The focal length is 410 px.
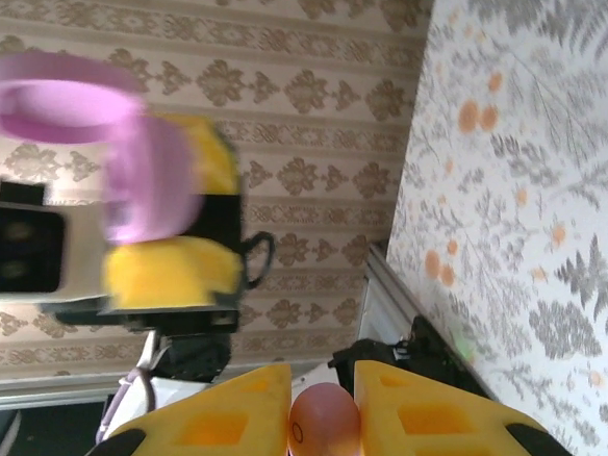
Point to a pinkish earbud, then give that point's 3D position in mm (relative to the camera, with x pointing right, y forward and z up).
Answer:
[325,429], at (4, 83, -41)

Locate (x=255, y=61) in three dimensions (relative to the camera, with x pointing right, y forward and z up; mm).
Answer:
(-74, 622, 254)

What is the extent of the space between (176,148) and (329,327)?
76.7cm

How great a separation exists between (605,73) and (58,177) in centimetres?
69.7

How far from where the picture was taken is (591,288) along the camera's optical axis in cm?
32.1

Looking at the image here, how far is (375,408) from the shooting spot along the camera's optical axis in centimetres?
6.9

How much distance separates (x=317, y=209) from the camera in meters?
0.739

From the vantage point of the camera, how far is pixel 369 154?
716 millimetres

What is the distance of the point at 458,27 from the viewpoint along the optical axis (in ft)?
1.661

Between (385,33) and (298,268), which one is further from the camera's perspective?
(298,268)

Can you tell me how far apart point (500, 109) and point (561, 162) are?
0.108 metres

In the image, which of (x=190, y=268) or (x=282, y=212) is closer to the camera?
(x=190, y=268)

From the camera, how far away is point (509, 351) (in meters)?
0.412

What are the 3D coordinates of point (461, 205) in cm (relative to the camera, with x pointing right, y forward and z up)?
(19.6, 49.7, 2.8)

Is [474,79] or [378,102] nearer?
[474,79]

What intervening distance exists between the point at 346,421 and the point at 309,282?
714 millimetres

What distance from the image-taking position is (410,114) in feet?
2.298

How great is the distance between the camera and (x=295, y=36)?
2.028 ft
